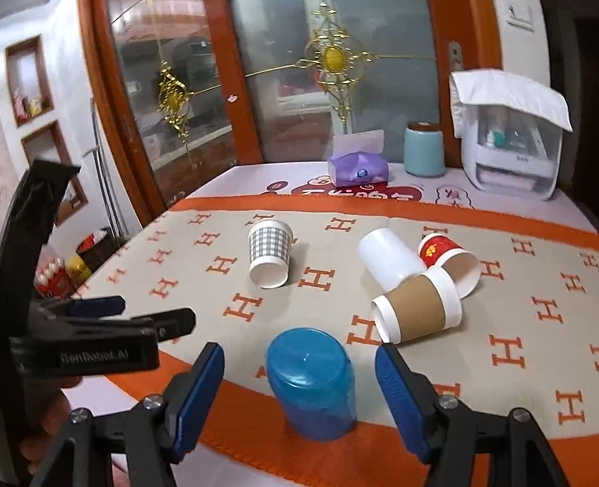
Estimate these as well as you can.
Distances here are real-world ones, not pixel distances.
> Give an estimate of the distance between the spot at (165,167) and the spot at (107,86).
~0.601 m
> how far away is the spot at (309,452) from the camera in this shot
~0.192 m
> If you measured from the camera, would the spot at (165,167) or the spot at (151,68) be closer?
the spot at (151,68)
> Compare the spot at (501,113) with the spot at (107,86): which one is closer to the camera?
the spot at (501,113)
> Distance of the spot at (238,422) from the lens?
~0.225 m
